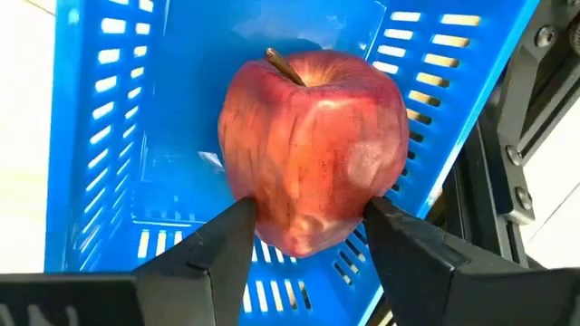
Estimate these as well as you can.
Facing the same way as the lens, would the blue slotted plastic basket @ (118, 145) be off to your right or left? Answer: left
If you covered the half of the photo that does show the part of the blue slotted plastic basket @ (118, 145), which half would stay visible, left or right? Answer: right
